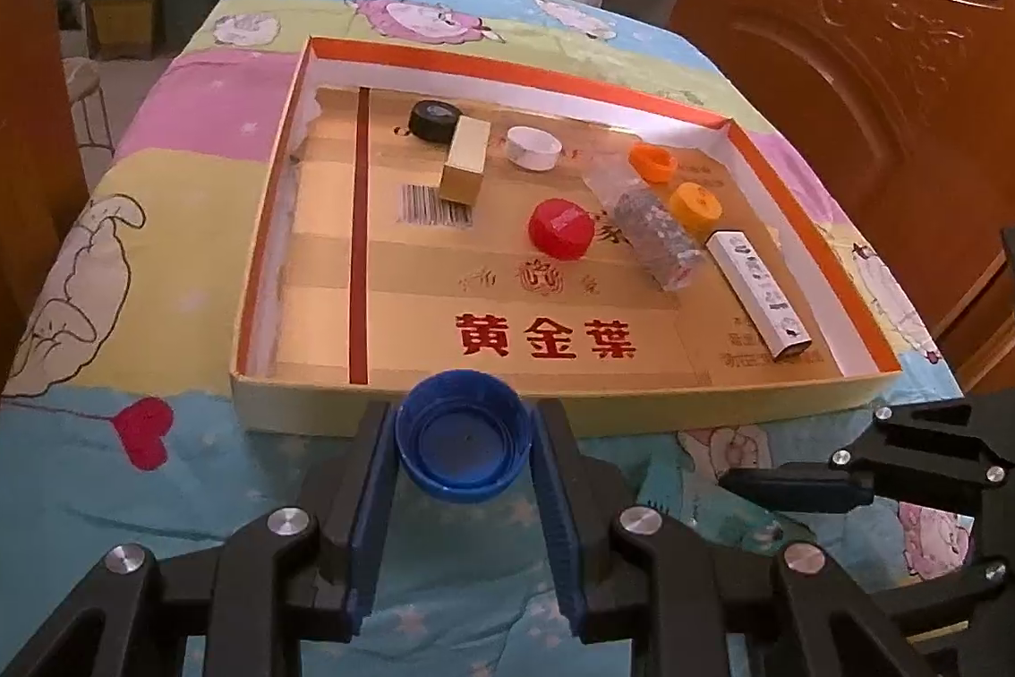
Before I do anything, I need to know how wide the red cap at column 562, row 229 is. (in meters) approximately 0.030 meters
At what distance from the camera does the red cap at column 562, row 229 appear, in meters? approximately 0.242 meters
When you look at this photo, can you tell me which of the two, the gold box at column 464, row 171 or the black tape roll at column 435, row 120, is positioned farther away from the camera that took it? the black tape roll
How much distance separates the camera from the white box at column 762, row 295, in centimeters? approximately 25.3 centimeters
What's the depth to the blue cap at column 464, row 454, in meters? approximately 0.124 meters
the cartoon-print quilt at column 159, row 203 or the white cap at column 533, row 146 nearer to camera the cartoon-print quilt
